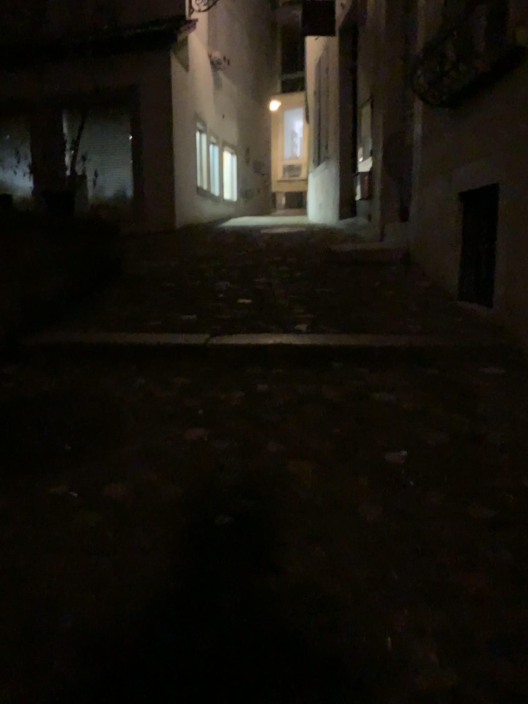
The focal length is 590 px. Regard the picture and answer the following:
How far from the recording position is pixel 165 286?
4531 mm

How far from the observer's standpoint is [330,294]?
14.1ft

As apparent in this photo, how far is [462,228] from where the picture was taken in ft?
13.6

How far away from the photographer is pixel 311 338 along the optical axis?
3.38 m

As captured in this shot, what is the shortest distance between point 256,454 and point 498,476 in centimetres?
90

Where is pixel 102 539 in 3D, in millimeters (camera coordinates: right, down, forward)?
(-502, 607, 1844)

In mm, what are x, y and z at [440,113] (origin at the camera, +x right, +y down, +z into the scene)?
(1322, -1728, 4414)

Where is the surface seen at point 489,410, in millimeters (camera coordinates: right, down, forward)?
(1004, 290, 2619)

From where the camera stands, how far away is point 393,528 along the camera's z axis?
1912 mm

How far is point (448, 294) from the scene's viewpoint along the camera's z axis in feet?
14.0

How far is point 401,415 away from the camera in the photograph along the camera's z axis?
259cm

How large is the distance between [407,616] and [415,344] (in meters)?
1.89

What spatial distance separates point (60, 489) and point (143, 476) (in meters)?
0.29

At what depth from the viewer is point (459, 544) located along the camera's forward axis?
6.00 feet

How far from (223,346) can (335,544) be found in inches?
63.5

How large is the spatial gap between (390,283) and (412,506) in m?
2.82

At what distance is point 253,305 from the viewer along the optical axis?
4012 mm
